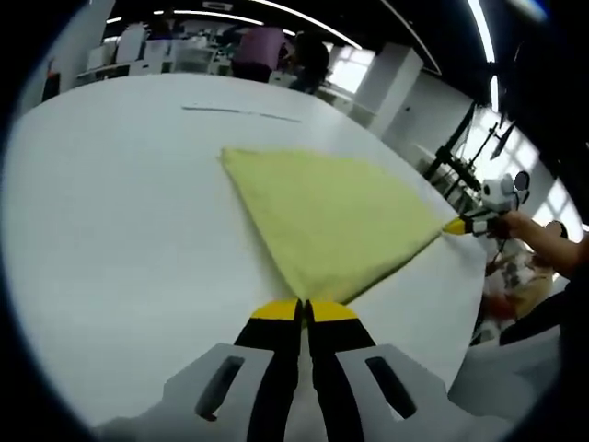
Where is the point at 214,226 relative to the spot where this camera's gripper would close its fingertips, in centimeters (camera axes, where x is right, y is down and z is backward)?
(-7.0, -4.2, -2.6)

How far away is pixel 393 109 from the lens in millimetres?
3733

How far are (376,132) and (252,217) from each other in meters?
4.72

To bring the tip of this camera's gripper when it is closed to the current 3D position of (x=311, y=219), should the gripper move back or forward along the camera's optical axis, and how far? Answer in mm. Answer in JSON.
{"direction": "forward", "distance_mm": 67}

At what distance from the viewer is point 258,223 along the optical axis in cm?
16.7

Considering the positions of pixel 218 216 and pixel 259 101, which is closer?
pixel 218 216

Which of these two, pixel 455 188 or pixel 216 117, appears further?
pixel 455 188

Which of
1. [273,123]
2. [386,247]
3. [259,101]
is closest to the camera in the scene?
[386,247]

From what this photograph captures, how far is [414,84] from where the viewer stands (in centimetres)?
364.9

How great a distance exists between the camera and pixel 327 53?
1712 mm

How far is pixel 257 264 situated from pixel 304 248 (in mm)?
41

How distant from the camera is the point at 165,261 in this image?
110 mm

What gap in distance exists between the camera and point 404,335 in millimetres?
136

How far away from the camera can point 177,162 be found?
0.18m

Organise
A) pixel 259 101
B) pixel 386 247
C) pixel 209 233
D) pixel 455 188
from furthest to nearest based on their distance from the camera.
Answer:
pixel 455 188 → pixel 259 101 → pixel 386 247 → pixel 209 233

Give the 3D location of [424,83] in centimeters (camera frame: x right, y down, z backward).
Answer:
(314.3, -342.8, -342.3)

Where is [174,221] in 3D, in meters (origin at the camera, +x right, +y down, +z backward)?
(-0.106, 0.004, -0.136)

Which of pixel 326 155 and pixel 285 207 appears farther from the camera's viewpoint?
pixel 326 155

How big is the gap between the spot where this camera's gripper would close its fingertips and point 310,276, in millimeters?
19

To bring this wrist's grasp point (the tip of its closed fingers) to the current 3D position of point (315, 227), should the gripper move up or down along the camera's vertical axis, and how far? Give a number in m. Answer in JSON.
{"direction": "up", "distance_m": 0.040}

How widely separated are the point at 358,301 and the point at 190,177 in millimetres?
200

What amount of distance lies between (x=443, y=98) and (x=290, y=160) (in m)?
5.32

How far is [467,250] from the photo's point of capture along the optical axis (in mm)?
344

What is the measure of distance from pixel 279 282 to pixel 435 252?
26.4 cm

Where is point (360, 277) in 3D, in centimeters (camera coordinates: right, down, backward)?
(5.0, 5.3, -15.9)

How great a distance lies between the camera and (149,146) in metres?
0.18

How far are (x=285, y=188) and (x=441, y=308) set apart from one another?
0.793ft
